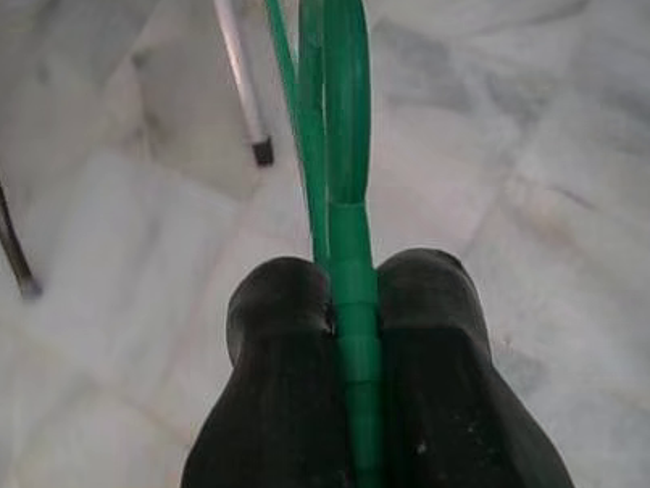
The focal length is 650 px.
Question: The spot at [31, 403] — depth?
Answer: Approx. 75.6 centimetres

Question: I need the actual distance from the spot at [65, 376] to the spot at [554, 390], not the on-screen one.
Answer: Approx. 55.5 centimetres

Question: the camera and the spot at [65, 376] less than 200 centimetres apart? Yes or no?
Answer: Yes

Question: how far between the spot at [31, 403] and the spot at [620, 434]
Answer: Approx. 65.5 centimetres

Question: I want to know how far the spot at [412, 152] is from the spot at [10, 322].
Answer: Approx. 54.6 centimetres

Question: Depth estimate for the spot at [412, 152], please.
Answer: Approx. 80.5 centimetres

